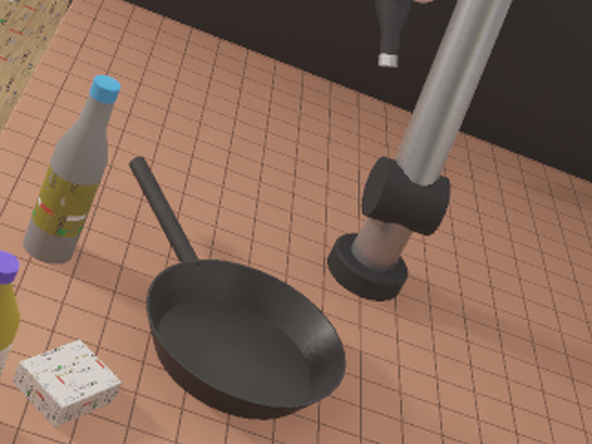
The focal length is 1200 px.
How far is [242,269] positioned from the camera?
1.445m

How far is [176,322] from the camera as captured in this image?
4.513ft

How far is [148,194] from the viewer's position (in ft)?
4.809

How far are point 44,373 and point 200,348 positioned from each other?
21.9cm

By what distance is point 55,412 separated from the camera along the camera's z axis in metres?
1.168

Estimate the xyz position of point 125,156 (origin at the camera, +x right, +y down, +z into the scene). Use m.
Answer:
(-0.232, -0.089, 1.627)

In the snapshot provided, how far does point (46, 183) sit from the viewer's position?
1.334m

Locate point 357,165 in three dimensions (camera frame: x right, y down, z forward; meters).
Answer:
(0.095, -0.088, 1.872)

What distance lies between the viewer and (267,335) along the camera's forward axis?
1.424m

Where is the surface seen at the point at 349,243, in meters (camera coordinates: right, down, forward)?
(0.072, 0.029, 1.604)

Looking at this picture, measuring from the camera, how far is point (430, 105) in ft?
4.904

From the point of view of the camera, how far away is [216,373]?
1331mm

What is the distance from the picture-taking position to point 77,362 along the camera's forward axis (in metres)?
1.219
